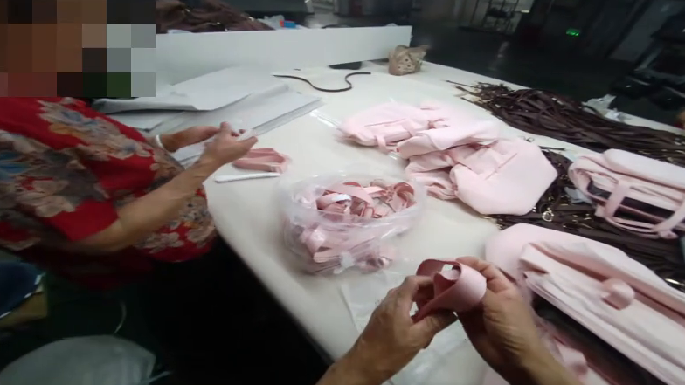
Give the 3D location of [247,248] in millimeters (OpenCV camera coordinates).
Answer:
(-207, 165, 711)

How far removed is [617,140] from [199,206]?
4.719ft

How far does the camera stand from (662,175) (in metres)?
0.492

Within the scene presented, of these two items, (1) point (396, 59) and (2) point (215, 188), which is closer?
(2) point (215, 188)

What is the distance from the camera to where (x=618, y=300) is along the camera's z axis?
30.9 centimetres

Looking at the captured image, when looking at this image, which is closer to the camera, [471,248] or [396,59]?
[471,248]

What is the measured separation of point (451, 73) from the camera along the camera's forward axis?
5.314 ft

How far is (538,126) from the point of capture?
0.989 metres

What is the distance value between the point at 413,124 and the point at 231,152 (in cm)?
60.6

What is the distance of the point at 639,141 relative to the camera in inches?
31.71

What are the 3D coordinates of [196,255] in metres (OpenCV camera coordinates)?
(-0.316, 0.180, 0.727)

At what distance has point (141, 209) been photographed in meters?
0.541

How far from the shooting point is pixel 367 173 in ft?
2.614

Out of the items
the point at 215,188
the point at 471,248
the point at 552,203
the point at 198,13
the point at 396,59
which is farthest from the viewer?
the point at 198,13

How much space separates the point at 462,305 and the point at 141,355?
962 millimetres

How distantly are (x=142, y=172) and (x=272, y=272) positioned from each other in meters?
0.351

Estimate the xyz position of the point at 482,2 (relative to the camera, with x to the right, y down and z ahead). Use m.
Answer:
(3.398, -6.288, 5.377)

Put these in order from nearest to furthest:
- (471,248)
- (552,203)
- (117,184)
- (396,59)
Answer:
(117,184)
(471,248)
(552,203)
(396,59)

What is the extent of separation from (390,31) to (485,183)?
164.7 cm

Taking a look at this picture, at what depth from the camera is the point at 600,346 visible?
1.107 ft

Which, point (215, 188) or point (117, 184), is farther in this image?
point (215, 188)

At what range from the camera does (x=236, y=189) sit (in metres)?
0.869

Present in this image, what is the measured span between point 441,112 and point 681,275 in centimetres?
95.5
